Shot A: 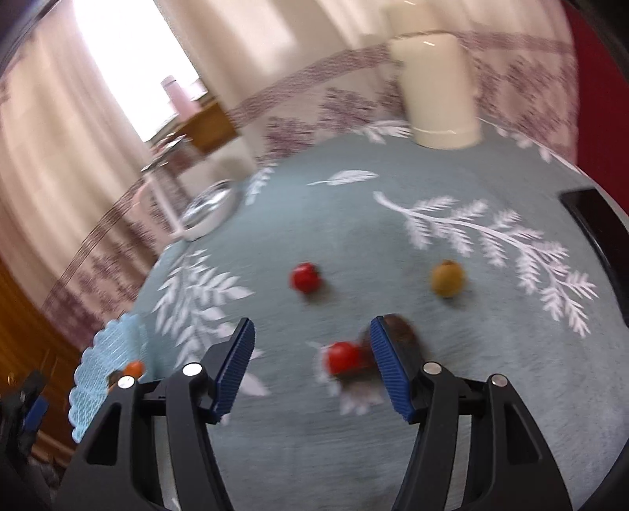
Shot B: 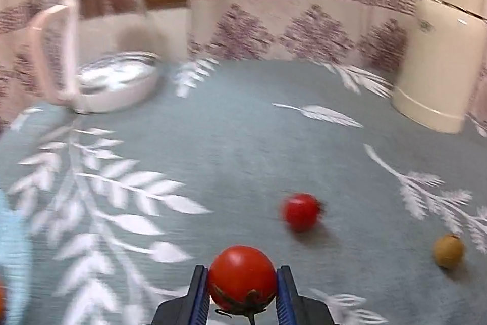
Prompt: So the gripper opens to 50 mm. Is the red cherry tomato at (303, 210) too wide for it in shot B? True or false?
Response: false

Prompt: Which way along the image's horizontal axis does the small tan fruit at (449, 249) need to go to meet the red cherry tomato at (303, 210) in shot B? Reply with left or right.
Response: left

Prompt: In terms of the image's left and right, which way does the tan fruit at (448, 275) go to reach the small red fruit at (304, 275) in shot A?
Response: left

